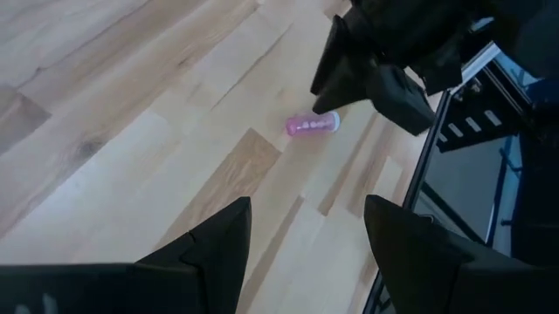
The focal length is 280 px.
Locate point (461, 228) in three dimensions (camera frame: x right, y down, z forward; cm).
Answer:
(112.2, 42.8, 175.5)

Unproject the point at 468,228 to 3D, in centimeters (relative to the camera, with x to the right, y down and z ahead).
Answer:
(118.6, 44.1, 178.5)

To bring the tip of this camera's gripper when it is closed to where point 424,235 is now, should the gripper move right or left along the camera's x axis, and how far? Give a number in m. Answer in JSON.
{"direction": "right", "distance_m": 0.026}

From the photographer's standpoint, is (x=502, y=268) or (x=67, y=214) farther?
(x=67, y=214)

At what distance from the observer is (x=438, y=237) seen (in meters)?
0.07

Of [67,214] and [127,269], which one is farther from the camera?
[67,214]

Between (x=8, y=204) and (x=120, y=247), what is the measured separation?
8.2cm

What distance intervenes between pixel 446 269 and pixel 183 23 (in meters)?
0.33

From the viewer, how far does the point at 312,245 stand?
31.4 cm

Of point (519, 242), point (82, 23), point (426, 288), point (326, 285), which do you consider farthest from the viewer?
point (519, 242)

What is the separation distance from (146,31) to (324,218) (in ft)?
0.91

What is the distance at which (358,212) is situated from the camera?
14.02 inches

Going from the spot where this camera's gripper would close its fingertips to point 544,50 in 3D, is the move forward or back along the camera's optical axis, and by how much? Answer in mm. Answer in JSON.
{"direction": "forward", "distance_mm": 38}

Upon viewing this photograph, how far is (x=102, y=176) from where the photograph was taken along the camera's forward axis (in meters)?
0.24

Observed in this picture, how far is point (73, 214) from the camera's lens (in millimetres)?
222

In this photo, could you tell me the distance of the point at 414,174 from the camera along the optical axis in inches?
16.56

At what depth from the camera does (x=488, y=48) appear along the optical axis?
0.50 m

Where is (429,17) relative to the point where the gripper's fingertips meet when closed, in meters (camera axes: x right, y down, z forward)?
(0.097, -0.123, 0.095)

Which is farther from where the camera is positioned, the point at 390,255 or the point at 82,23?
the point at 82,23

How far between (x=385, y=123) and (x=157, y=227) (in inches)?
13.11

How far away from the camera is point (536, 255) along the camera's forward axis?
1734mm

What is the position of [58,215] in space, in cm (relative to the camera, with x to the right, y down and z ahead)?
(-17.4, 4.3, 21.8)

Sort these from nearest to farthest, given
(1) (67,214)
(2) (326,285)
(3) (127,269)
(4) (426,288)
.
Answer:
(3) (127,269) → (4) (426,288) → (1) (67,214) → (2) (326,285)

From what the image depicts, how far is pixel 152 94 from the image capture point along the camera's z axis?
27.3 centimetres

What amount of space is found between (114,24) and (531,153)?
110.65 inches

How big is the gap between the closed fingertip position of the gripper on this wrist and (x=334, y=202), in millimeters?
240

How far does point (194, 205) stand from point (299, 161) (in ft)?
0.42
